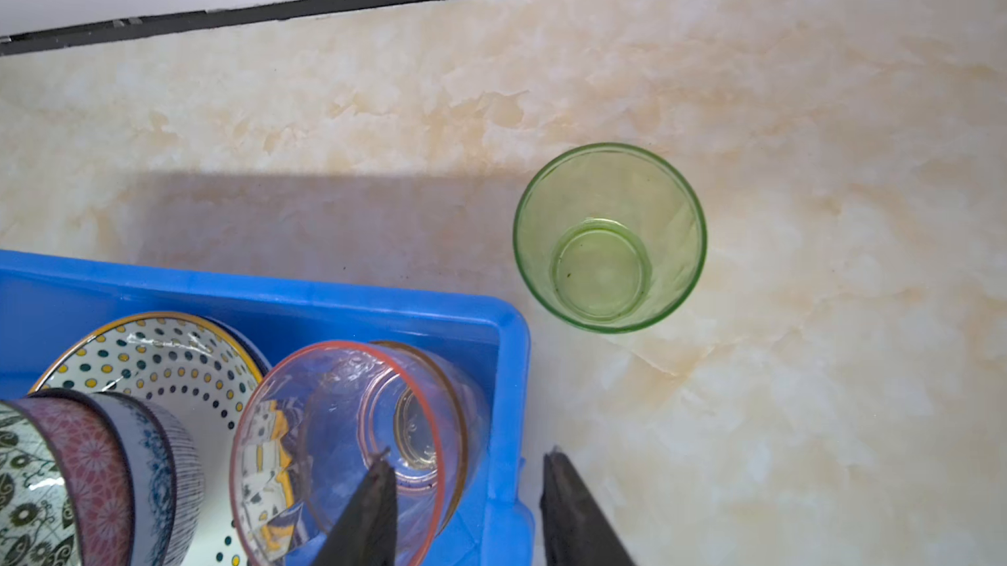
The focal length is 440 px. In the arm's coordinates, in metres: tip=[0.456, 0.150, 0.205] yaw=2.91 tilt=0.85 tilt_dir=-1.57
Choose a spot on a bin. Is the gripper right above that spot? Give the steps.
Bin: pixel (236, 287)
Going straight down, the gripper lands at: (520, 439)
Error right in the image ≈ -0.145 m
Error up in the image ≈ 0.066 m
Image right, in the arm's axes = (cos(yaw), sin(yaw)) = (cos(2.91), sin(2.91)) = (-0.973, 0.230)
Image up, in the arm's axes = (-sin(yaw), cos(yaw)) = (-0.230, -0.973)
Move = error right × image right + error up × image up = -0.145 × (-0.973, 0.230) + 0.066 × (-0.230, -0.973) = (0.126, -0.098) m
Goal = tip + move = (0.456, 0.150) + (0.126, -0.098) = (0.582, 0.052) m
Length of the move = √(0.126² + (-0.098)²) = 0.160 m
Lined up (within 0.02 m)? 0.160 ≥ 0.02, so no
